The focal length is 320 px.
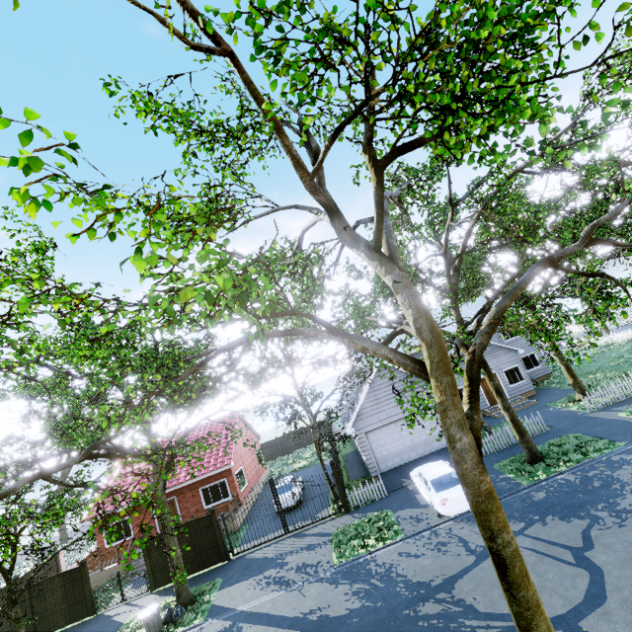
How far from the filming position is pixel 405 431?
754 inches

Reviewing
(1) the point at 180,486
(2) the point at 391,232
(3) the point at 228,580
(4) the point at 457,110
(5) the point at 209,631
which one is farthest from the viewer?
(1) the point at 180,486

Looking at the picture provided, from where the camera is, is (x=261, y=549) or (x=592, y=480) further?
(x=261, y=549)

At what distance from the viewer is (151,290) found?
3.82m

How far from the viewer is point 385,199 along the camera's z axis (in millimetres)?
7555

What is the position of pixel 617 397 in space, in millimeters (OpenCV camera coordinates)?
(16916, 4568, 17719)

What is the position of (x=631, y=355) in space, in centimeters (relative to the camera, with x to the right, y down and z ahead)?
(2485, 307, 2489)

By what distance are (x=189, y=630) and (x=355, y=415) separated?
460 inches

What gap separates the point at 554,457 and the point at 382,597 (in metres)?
9.90

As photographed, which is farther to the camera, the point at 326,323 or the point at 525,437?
the point at 525,437

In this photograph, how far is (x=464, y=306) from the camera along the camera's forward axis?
31875 millimetres

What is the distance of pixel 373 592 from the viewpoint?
10.2 meters

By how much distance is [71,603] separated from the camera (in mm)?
15914

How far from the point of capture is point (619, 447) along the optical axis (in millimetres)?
13133

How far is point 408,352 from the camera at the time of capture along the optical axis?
7980mm

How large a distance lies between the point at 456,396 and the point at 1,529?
1259 centimetres

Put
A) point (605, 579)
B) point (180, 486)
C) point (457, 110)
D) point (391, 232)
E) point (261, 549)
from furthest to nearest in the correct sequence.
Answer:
point (180, 486) > point (261, 549) > point (605, 579) > point (391, 232) > point (457, 110)

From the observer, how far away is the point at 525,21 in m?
3.57

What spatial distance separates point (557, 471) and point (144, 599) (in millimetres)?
20054

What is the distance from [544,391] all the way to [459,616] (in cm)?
2107

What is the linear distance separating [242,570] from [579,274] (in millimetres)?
17543

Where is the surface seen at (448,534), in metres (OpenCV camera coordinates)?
(4.92, 8.11, 11.71)

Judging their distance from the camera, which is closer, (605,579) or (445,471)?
(605,579)
